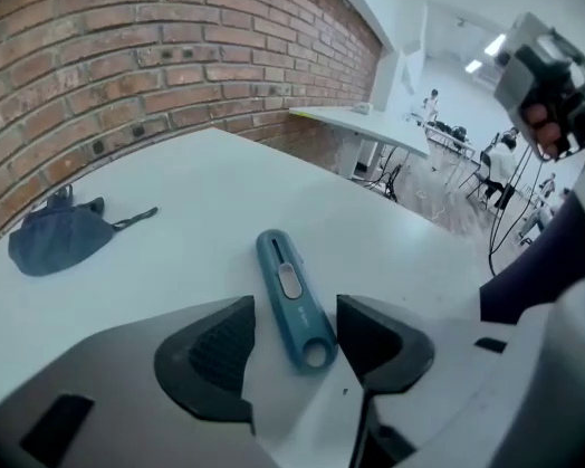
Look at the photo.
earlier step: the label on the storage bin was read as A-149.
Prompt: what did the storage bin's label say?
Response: the storage bin's label said A-149.

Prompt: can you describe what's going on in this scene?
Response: a gripper with black fingertips is reaching over a white table toward a teal utility cutter, with a dark fabric item lying off to the left. there's a brick wall behind the table. in the background on the right, people are at other tables in a bright room.

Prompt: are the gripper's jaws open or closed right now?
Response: the jaws are open.

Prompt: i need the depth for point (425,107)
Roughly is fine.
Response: about 281 centimetres

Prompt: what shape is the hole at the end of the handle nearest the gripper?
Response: round

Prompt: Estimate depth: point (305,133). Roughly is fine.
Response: about 83 centimetres

